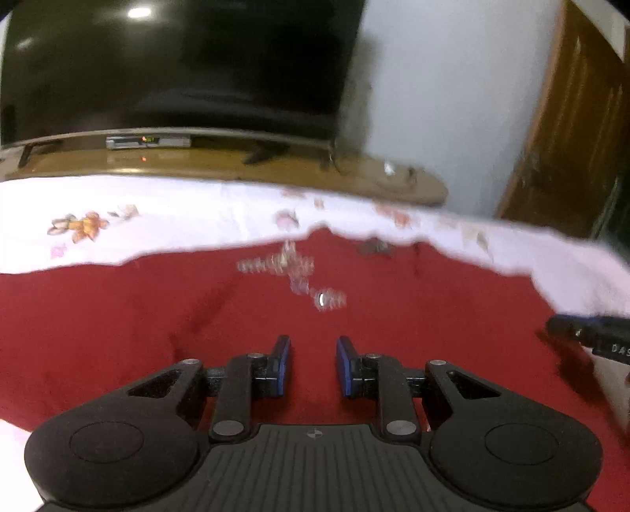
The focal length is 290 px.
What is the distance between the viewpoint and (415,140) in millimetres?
1092

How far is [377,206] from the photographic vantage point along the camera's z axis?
1.376 ft

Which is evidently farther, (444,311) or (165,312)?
(444,311)

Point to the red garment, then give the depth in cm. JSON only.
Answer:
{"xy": [157, 335], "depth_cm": 15.7}

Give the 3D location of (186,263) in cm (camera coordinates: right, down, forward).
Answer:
(-10.0, -0.6, 21.6)

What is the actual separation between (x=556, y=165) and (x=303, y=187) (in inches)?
52.71

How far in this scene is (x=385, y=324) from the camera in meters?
0.210

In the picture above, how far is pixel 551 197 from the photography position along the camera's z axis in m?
1.160

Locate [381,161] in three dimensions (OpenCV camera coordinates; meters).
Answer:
(0.238, -0.401, 1.016)

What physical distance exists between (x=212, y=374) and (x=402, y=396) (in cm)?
6.3

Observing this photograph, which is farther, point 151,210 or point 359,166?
point 359,166

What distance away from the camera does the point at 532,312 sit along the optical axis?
25.9cm

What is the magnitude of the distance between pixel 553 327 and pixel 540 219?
1.454 meters

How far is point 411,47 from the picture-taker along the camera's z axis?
84.0 centimetres

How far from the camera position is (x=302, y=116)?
74.2cm

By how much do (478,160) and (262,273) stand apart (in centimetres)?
133.8

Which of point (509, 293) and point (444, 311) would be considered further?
point (509, 293)

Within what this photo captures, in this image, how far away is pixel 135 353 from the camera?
142 mm
